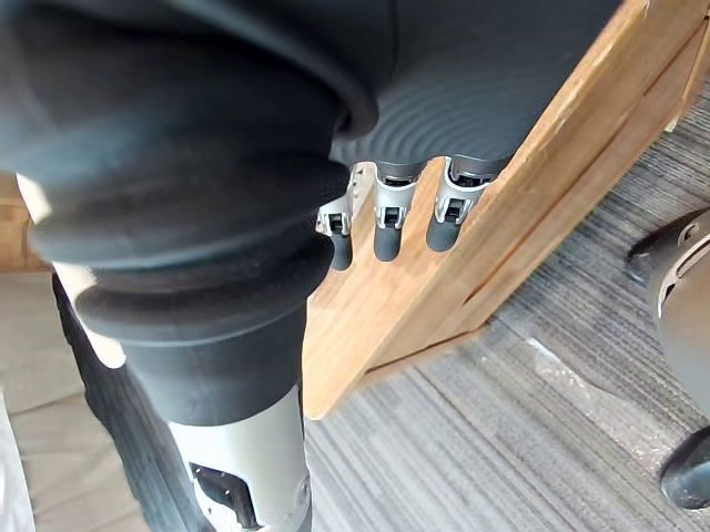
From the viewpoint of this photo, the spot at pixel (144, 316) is 52 mm away.
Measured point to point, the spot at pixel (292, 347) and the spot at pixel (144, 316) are 27 mm apart.
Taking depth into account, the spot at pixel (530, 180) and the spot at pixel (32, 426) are 1665 mm apart.
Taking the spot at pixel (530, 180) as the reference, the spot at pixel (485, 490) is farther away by 400 mm.
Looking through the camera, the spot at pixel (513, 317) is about 557 mm away.
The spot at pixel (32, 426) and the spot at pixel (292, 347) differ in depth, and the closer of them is the spot at pixel (292, 347).
